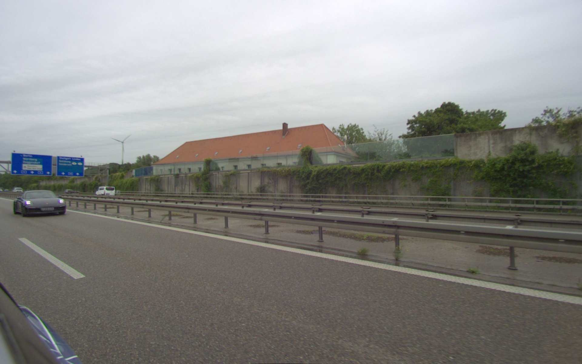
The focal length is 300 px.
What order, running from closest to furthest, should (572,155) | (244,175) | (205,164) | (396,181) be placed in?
1. (572,155)
2. (396,181)
3. (244,175)
4. (205,164)

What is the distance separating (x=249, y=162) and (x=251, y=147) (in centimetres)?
408

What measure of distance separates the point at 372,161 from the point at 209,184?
2678 cm

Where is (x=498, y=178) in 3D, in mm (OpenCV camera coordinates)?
(15840, -177, 22563)

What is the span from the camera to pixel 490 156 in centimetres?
2292

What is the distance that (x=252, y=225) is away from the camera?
1124 cm

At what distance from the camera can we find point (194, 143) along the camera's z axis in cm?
6780

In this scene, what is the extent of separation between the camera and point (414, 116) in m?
36.7

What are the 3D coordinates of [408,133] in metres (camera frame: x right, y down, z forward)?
(15.06, -5.75, 37.27)

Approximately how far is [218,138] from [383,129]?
3848 cm

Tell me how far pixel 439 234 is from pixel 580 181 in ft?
70.7

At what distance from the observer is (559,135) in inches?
818

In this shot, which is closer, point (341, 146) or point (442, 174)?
point (442, 174)

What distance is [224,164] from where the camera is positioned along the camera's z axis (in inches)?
2179

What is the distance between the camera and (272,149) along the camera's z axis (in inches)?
2016

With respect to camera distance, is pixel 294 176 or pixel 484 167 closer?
pixel 484 167

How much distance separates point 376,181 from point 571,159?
1361 cm

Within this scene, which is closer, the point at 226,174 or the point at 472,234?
the point at 472,234

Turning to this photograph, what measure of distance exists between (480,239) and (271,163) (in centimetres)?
4434

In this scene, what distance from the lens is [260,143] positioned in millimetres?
54653

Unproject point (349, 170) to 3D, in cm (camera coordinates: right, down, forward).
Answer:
(639, -101, 3043)

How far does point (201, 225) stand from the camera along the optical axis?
11107mm

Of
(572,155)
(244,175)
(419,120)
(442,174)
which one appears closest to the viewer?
(572,155)
